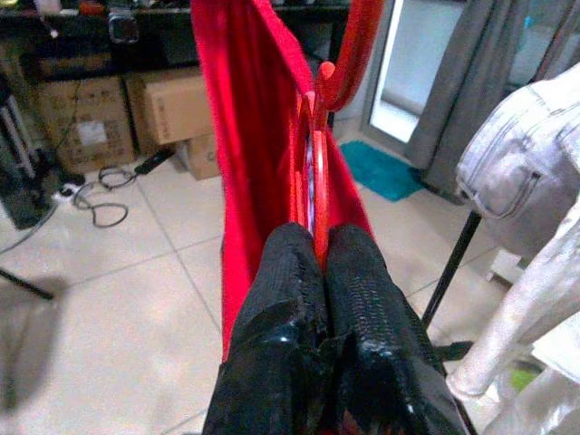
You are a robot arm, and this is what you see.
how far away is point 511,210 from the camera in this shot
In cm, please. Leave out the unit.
42.5
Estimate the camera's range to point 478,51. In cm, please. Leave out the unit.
118.1
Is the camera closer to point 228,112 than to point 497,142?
Yep
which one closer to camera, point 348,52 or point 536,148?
point 348,52
